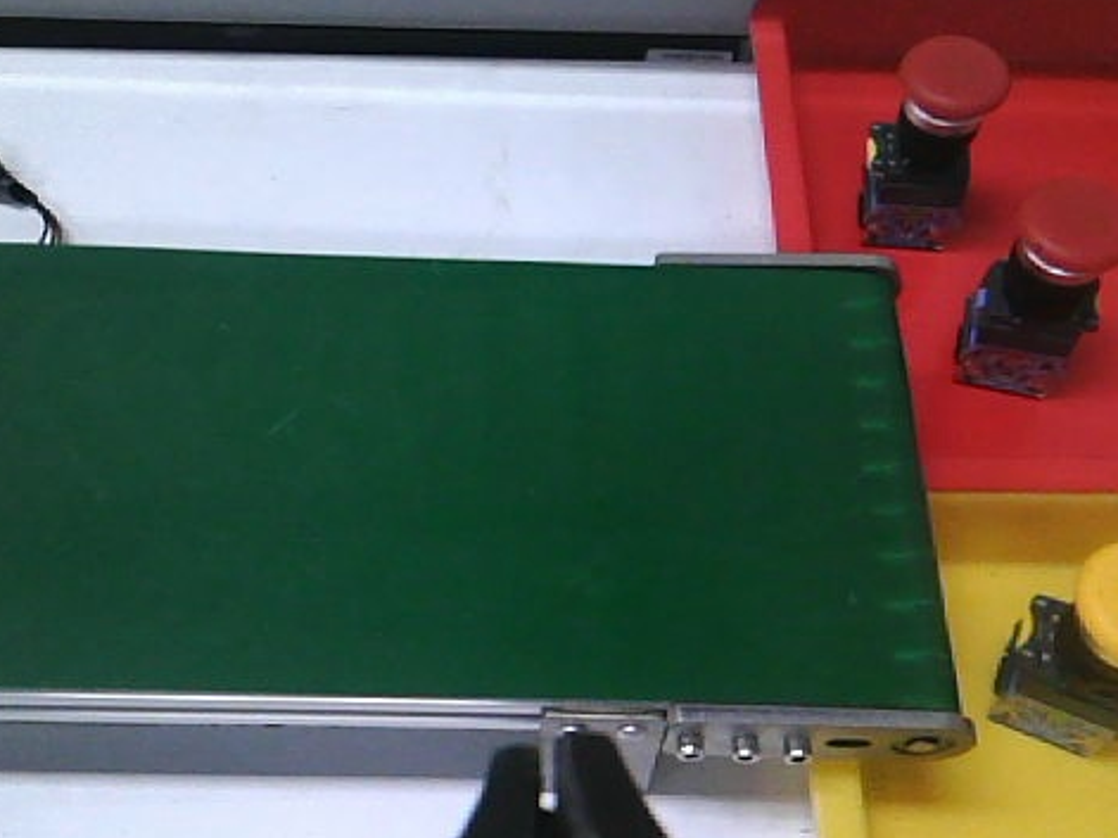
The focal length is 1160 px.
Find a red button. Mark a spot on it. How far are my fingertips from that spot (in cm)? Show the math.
Where the fingertips would meet: at (567, 831), depth ~ 11.7 cm
Red button: at (957, 79), depth ~ 40.1 cm
Forward = object depth - fingertip depth = 40.1 - 11.7 = 28.4 cm
Right of the fingertips ~ 13.5 cm
Down from the fingertips ~ -18.1 cm
Total distance = sqrt(forward**2 + right**2 + down**2) = sqrt(28.4**2 + 13.5**2 + (-18.1)**2) = 36.3 cm
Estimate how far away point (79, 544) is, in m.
0.322
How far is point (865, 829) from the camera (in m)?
0.331
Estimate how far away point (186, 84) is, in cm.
50.5
